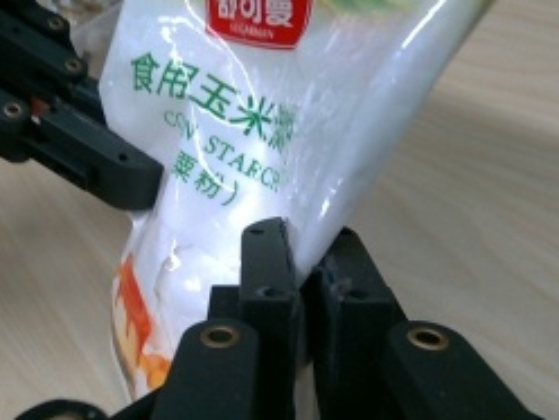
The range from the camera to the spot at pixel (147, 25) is 130 millimeters.
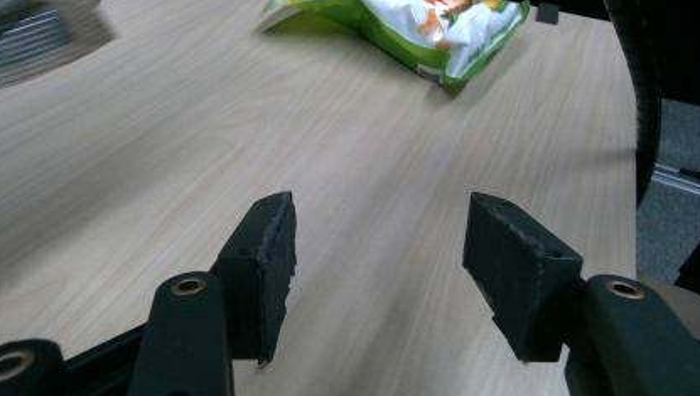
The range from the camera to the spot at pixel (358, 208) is 201 millimeters.
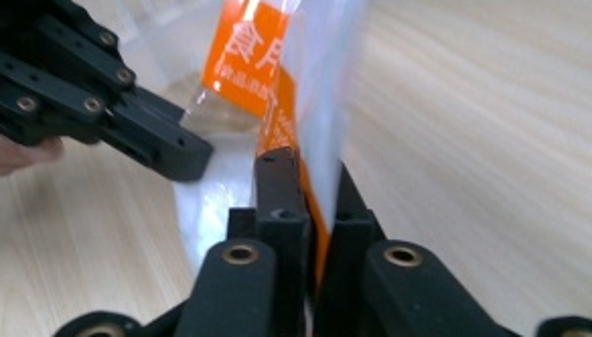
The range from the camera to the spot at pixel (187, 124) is 172 millimeters.
